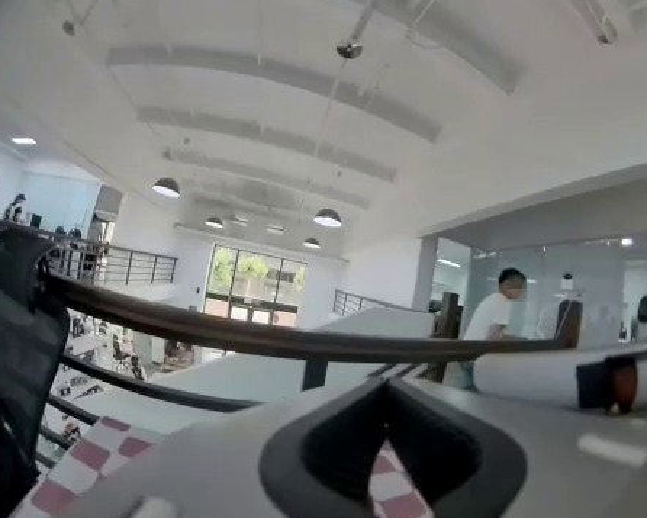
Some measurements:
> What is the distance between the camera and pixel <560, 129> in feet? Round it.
3 feet
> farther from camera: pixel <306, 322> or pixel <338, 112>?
pixel <306, 322>
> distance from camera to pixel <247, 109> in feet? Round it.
11 feet
